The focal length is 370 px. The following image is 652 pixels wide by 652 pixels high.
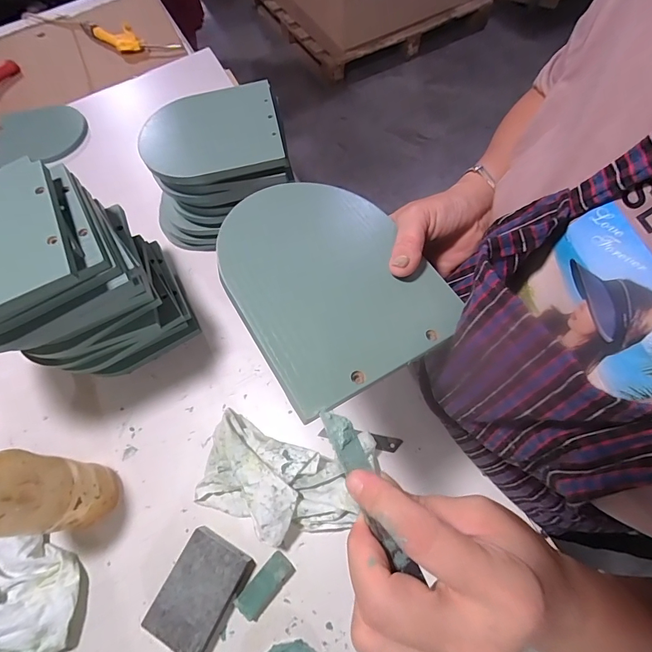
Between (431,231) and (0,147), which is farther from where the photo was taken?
(0,147)

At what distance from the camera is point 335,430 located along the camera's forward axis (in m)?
0.207

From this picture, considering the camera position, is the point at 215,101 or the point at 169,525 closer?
the point at 169,525

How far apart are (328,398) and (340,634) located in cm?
32.1

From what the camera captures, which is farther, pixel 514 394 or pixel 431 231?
pixel 431 231

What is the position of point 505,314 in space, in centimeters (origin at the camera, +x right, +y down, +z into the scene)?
(10.4, -0.7, 21.4)

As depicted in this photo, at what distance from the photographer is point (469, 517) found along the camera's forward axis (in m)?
0.185

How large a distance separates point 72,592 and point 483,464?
460 mm

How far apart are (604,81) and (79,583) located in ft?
2.095

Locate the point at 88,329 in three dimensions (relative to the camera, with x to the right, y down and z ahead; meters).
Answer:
(-0.279, 0.004, 0.433)

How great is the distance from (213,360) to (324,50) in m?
2.403

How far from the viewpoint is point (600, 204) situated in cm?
21.4

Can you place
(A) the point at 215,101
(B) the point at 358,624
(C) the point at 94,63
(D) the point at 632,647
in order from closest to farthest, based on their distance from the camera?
(B) the point at 358,624, (D) the point at 632,647, (A) the point at 215,101, (C) the point at 94,63

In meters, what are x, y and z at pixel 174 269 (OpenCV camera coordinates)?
(-0.240, -0.090, 0.587)

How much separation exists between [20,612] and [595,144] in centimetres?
64.7

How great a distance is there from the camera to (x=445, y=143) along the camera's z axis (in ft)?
6.580

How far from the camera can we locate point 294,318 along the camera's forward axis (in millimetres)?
250

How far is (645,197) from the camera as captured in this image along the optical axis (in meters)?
0.200

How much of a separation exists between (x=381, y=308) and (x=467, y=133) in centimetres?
217.9

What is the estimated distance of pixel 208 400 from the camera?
492mm

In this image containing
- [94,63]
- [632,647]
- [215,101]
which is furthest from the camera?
[94,63]

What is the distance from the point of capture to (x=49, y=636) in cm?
37.6

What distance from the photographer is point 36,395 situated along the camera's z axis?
52.0 cm
